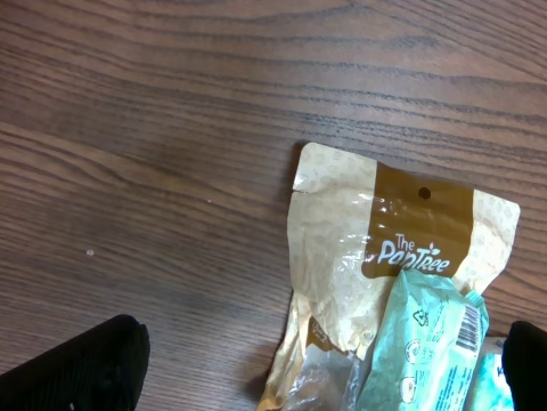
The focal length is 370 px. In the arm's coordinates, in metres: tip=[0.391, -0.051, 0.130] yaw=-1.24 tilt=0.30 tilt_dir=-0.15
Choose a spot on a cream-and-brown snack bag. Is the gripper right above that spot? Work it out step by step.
Cream-and-brown snack bag: at (383, 220)
Going straight down, the gripper lands at: (292, 232)
Offset right in the picture ≈ 0.049 m
Offset up in the picture ≈ 0.007 m
Picture right, in the arm's axes = (cos(yaw), sin(yaw)) = (cos(-1.24), sin(-1.24)) = (0.325, -0.946)
Picture up, in the arm's axes = (-sin(yaw), cos(yaw)) = (0.946, 0.325)
Move = offset right * picture right + offset up * picture up = 0.049 * (0.325, -0.946) + 0.007 * (0.946, 0.325) = (0.023, -0.044) m
Target = tip + move = (0.391, -0.051) + (0.023, -0.044) = (0.414, -0.095) m
Length of the move = sqrt(0.023^2 + (-0.044)^2) = 0.050 m
Lined up (within 0.02 m)? 0.050 >= 0.02, so no
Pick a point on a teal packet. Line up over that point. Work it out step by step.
Teal packet: at (433, 327)
Going straight down, the gripper lands at: (292, 232)
Offset right in the picture ≈ 0.075 m
Offset up in the picture ≈ -0.050 m
Picture right, in the arm's axes = (cos(yaw), sin(yaw)) = (cos(-1.24), sin(-1.24)) = (0.325, -0.946)
Picture up, in the arm's axes = (-sin(yaw), cos(yaw)) = (0.946, 0.325)
Move = offset right * picture right + offset up * picture up = 0.075 * (0.325, -0.946) + (-0.050) * (0.946, 0.325) = (-0.023, -0.087) m
Target = tip + move = (0.391, -0.051) + (-0.023, -0.087) = (0.368, -0.138) m
Length of the move = sqrt((-0.023)^2 + (-0.087)^2) = 0.090 m
Lined up before the move (within 0.02 m)? 0.090 >= 0.02, so no
